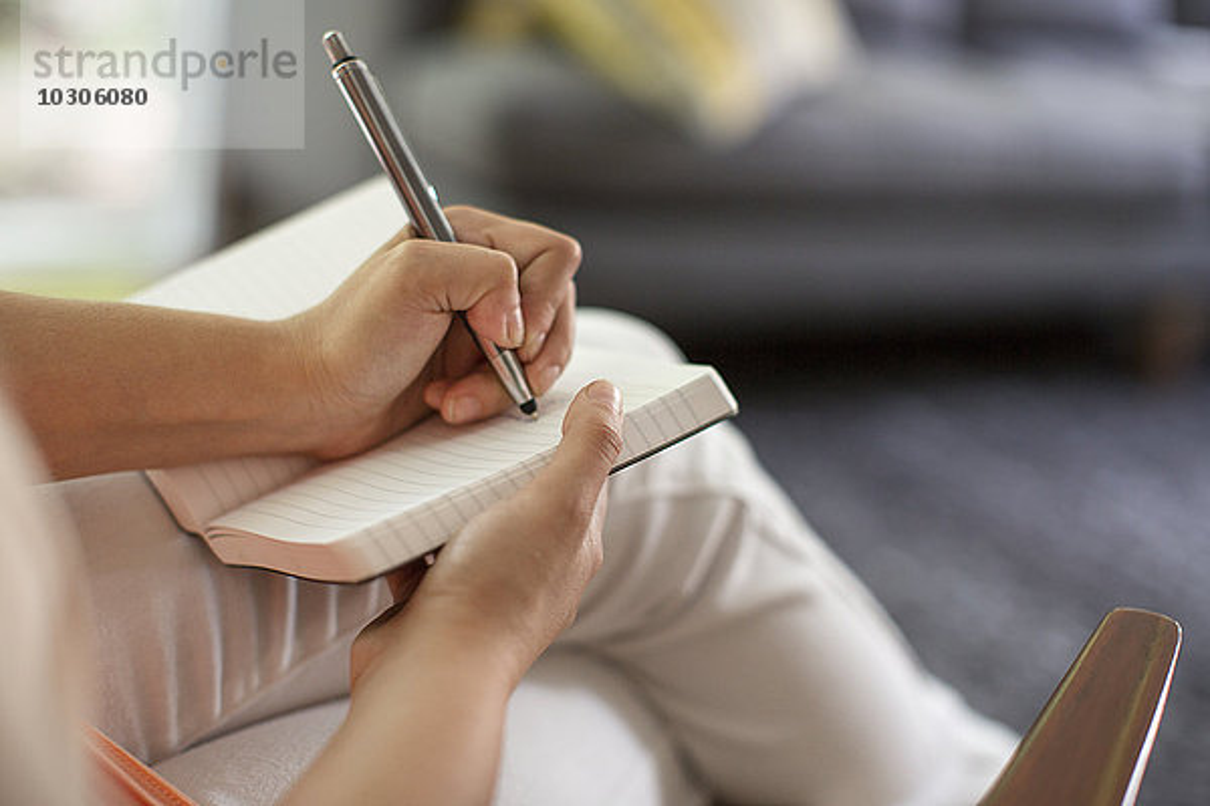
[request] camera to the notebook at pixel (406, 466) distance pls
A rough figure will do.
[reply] 48 cm.
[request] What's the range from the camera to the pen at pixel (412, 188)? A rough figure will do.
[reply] 51 cm.
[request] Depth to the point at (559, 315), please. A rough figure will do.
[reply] 51 cm.
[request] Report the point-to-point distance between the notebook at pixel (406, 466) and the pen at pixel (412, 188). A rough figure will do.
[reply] 9 cm.
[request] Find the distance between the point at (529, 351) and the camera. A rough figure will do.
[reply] 50 cm.
